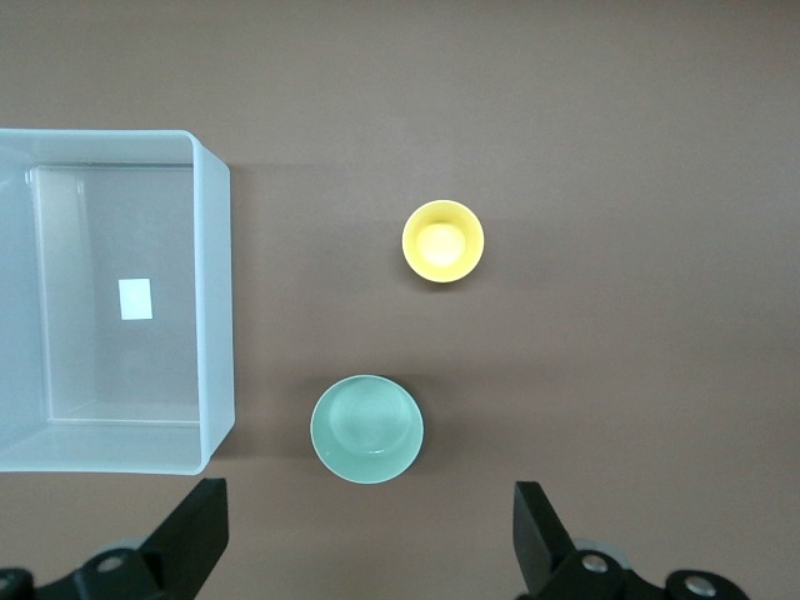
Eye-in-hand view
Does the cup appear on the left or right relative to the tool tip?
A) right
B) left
A
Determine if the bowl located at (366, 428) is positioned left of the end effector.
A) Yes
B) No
A
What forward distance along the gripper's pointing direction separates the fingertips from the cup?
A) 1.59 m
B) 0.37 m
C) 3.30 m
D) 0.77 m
B
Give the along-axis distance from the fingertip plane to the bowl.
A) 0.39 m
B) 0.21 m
A
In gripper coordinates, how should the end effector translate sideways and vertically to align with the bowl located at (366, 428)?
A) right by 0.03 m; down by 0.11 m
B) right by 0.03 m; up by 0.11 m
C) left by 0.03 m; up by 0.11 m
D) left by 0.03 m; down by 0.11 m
D
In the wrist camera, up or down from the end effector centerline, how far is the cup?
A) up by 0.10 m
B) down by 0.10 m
A
